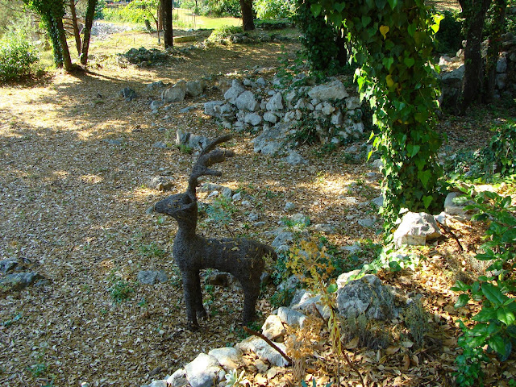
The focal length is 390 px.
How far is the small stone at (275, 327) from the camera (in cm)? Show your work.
Edge pixels: (273, 314), (273, 340)
Real size ≈ 18.7 cm
Size in the image = 340 - 314 = 26 px
Distance from the camera = focal length * real size / size in the image = 390 * 18.7 / 26 = 280.5 cm
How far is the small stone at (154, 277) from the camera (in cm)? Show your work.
Edge pixels: (137, 277), (168, 277)
Real size ≈ 36.5 cm
Size in the image = 168 - 137 = 31 px
Distance from the camera = focal length * real size / size in the image = 390 * 36.5 / 31 = 459.2 cm
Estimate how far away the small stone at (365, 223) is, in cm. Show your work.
Edge pixels: (357, 222), (374, 222)
Real size ≈ 22.3 cm
Size in the image = 374 - 357 = 17 px
Distance from the camera = focal length * real size / size in the image = 390 * 22.3 / 17 = 511.6 cm
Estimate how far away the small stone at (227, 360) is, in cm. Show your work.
Edge pixels: (208, 354), (241, 354)
Real size ≈ 22.4 cm
Size in the image = 241 - 208 = 33 px
Distance from the camera = focal length * real size / size in the image = 390 * 22.4 / 33 = 264.7 cm
